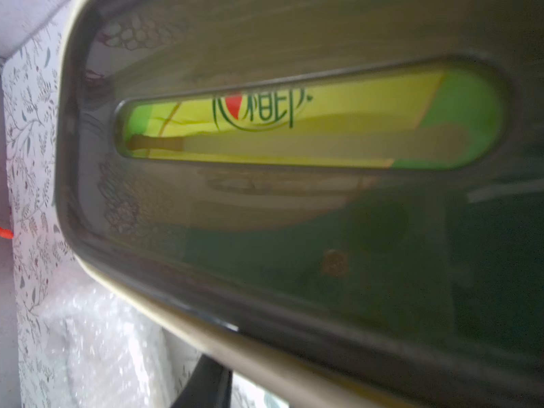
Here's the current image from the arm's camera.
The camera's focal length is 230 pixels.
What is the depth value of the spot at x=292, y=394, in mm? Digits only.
66

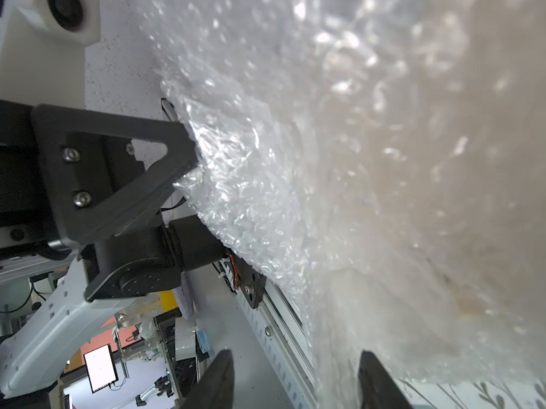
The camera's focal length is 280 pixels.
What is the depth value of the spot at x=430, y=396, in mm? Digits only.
146

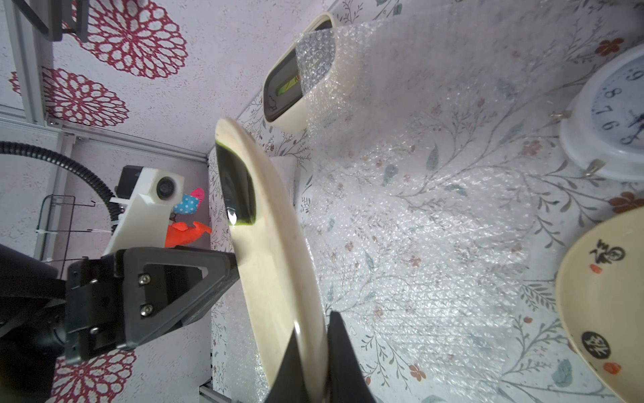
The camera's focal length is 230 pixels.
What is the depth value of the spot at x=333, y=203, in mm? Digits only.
395

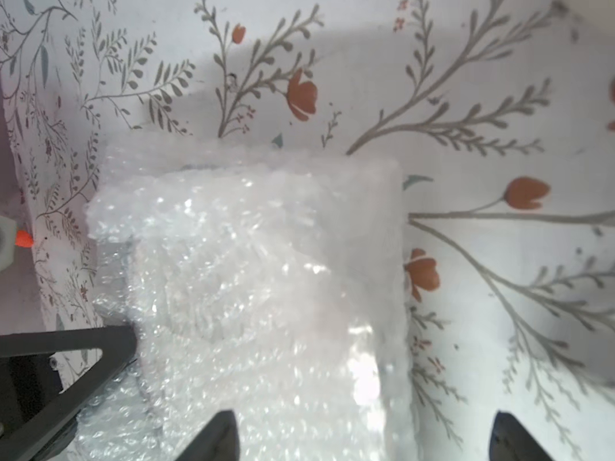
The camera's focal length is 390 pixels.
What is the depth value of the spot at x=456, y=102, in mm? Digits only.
105

